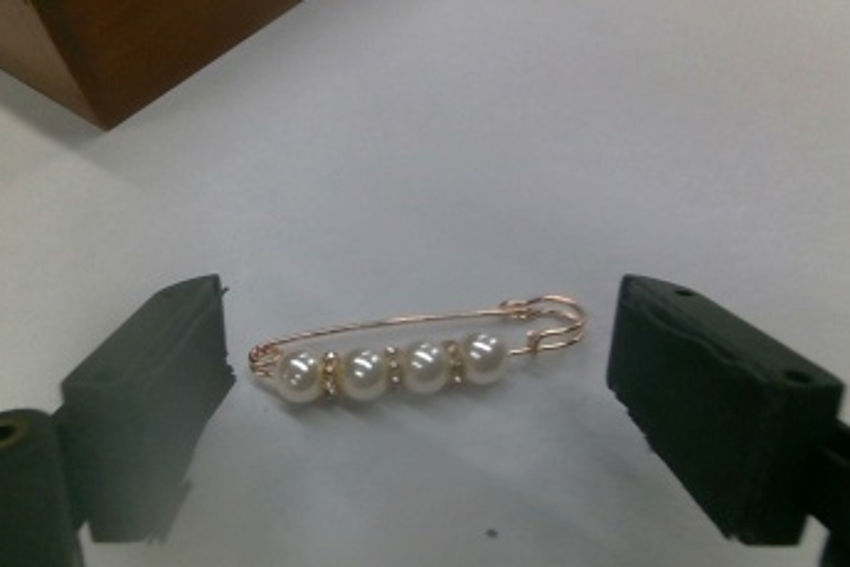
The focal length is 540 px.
**Question:** What distance is the hairpin from the camera at? A rough figure will do.
**Answer:** 5 in

**Question:** How long do you think the hairpin is? A rough figure will do.
**Answer:** 3 in

